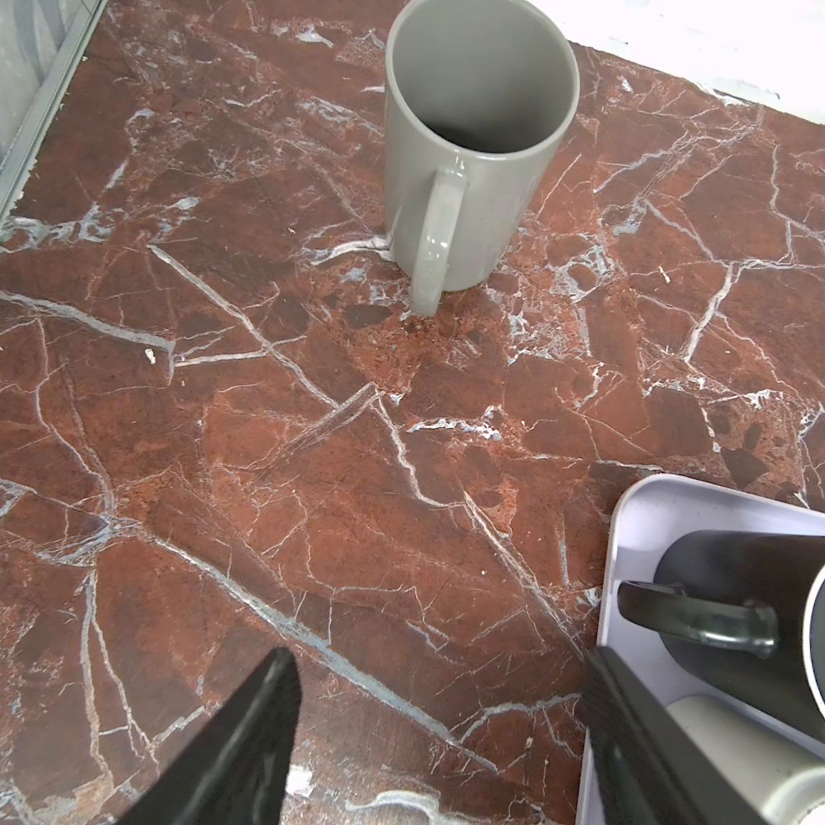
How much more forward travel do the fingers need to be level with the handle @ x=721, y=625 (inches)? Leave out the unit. 2.6
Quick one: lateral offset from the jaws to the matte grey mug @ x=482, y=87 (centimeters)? 2.4 right
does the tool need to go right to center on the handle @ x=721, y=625 Yes.
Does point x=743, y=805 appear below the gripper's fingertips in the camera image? Yes.
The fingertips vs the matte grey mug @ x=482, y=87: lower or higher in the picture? Lower.
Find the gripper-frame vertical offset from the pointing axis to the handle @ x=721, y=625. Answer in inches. 2.7 down
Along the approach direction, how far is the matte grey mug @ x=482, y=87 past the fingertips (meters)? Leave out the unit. 0.211
